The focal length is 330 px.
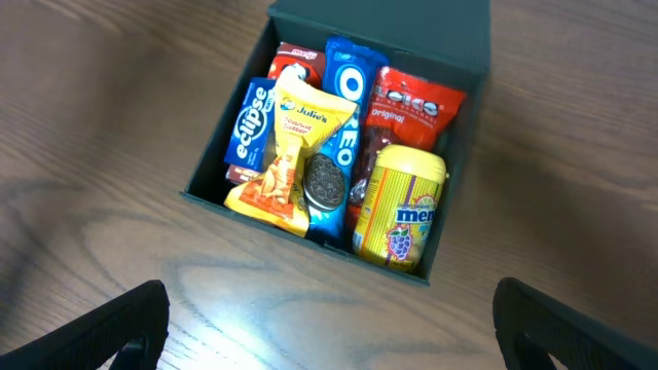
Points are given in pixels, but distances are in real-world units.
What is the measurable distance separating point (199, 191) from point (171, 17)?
25.5cm

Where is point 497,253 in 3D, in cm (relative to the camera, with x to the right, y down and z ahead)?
(16.1, 6.6, 31.3)

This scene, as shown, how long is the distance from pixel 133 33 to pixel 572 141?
0.505 metres

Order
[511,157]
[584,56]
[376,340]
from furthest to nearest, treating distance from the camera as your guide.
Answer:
[584,56] > [511,157] > [376,340]

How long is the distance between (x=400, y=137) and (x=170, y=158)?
0.236 m

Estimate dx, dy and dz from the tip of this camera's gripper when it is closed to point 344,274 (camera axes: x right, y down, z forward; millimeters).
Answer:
(18, 51, 217)

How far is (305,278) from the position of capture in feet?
1.025

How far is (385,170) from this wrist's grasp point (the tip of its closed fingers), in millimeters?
170

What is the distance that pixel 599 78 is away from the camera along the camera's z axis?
0.358 metres

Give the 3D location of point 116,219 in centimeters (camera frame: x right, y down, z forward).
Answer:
(-21.1, 3.6, 33.4)

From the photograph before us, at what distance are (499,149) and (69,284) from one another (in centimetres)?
44.5

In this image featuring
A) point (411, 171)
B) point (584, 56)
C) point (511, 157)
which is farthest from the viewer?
point (584, 56)

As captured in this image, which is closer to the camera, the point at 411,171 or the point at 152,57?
the point at 411,171

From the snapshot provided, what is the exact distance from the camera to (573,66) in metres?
0.364

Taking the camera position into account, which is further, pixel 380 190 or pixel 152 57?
pixel 152 57

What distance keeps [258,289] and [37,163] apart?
0.277 m

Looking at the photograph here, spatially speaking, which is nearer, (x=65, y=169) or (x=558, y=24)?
(x=65, y=169)

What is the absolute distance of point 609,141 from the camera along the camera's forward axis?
338 millimetres

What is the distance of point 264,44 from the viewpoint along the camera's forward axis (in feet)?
0.993

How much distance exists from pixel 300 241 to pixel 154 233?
16.7 centimetres

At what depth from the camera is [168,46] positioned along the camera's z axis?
1.274 ft

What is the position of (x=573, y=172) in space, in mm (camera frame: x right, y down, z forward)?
(248, -11, 331)

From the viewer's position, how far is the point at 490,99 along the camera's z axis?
35.6 centimetres

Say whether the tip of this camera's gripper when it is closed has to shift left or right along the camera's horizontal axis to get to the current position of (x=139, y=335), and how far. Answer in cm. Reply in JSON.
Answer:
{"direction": "left", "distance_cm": 4.8}

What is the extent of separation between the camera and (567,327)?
6.6 centimetres

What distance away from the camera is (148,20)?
40.0cm

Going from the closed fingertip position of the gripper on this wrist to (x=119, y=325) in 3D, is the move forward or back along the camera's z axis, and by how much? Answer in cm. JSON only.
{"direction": "back", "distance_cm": 1.8}
